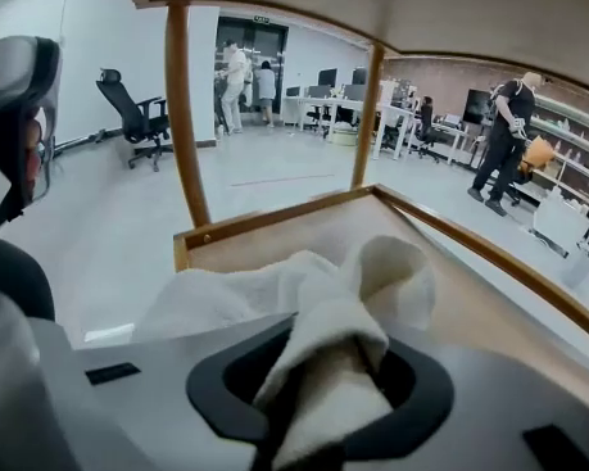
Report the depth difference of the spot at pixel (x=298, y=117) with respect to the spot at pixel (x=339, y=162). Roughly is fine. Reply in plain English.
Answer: By about 2.7 m.
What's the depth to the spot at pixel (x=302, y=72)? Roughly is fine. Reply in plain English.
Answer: Depth: 4.0 m.
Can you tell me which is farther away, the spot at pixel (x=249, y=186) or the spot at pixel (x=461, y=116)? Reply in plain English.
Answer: It would be the spot at pixel (x=461, y=116).
